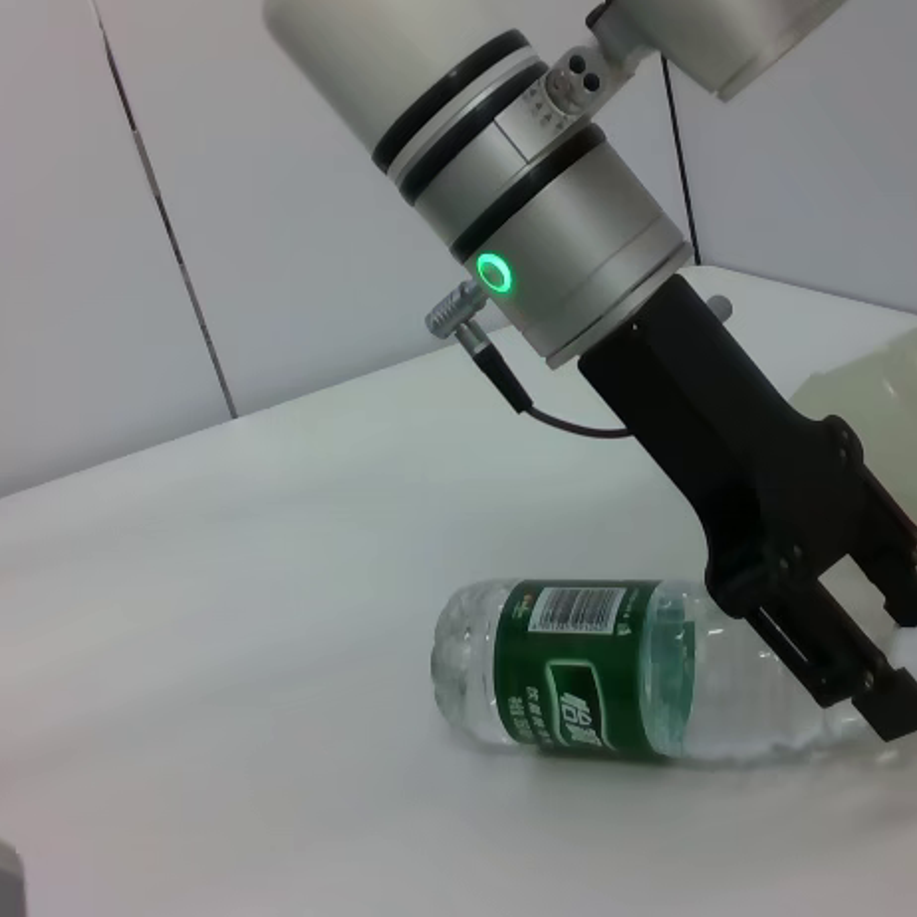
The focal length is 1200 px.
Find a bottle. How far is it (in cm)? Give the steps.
Pixel: (628, 669)
Edge pixels: (651, 756), (661, 582)
Apparent span = sqrt((661 - 651)**2 + (756 - 582)**2) = 174 px
Real span ~ 5.9 cm
Distance = focal length * real span / apparent span = 1200 * 5.9 / 174 = 40.7 cm
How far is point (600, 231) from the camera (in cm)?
32.6
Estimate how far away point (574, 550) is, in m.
0.59
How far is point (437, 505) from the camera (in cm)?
67.5
